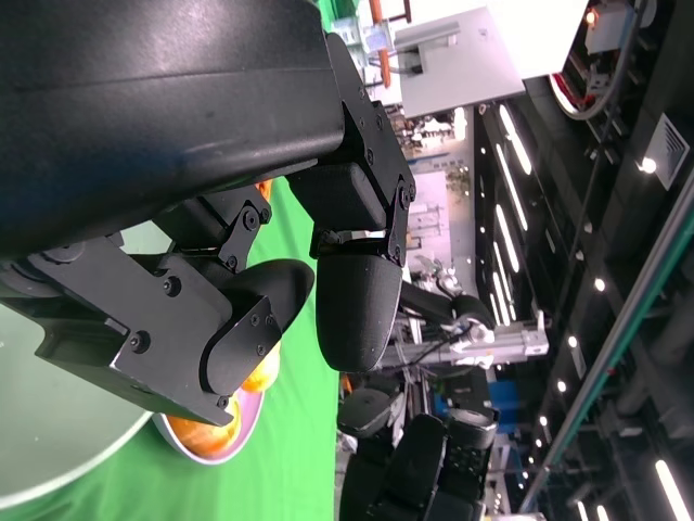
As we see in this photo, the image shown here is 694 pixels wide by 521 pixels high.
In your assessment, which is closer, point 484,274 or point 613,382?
point 613,382

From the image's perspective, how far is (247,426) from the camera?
0.413 metres

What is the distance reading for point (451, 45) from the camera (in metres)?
1.422

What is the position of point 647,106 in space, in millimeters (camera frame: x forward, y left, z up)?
(3709, -2589, 1362)

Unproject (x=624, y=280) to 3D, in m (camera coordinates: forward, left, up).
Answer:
(4.511, -2.883, -0.203)

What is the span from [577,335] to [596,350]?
14.04 inches

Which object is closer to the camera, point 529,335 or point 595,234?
point 529,335

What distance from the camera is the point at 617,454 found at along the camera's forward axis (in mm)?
5072

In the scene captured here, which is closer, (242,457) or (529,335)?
(242,457)

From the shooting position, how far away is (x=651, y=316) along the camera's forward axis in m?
4.323

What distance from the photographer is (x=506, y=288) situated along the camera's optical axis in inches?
234.34

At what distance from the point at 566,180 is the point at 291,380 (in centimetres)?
517.2

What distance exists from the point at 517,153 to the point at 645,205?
1885 mm

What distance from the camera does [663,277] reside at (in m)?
3.784

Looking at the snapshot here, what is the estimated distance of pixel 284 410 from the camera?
1.867 ft

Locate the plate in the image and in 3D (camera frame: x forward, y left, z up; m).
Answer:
[249, 416], at (0.424, 0.104, -0.154)

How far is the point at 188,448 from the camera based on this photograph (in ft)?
1.051

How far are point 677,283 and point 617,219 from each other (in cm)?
79.9
